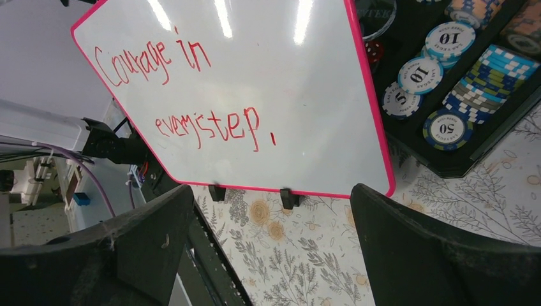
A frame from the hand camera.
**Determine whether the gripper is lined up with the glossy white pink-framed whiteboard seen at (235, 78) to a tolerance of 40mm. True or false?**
False.

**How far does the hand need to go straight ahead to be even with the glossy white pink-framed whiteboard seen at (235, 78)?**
17cm from the fingertips.

